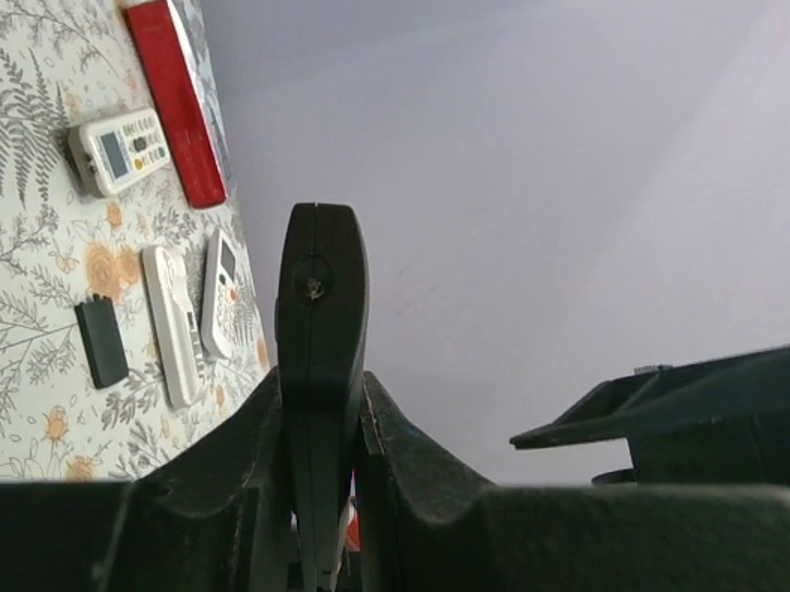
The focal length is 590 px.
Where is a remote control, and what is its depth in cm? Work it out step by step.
Position in the image: (117, 150)
Edges: (109, 118), (131, 185)
Size in pixels = √((131 - 109)² + (185 - 118)²) = 71 px
Physical size ≈ 4.8 cm
Depth = focal length × physical size / size in pixels = 590 × 4.8 / 71 = 39.9 cm
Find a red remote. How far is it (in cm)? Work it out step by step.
Position in the image: (156, 26)
Edges: (150, 2), (217, 204)
Size in pixels = √((217 - 150)² + (204 - 2)²) = 213 px
Physical size ≈ 18.5 cm
Depth = focal length × physical size / size in pixels = 590 × 18.5 / 213 = 51.2 cm
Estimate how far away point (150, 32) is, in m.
0.515
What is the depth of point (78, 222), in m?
0.386
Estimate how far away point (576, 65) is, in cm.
74.1
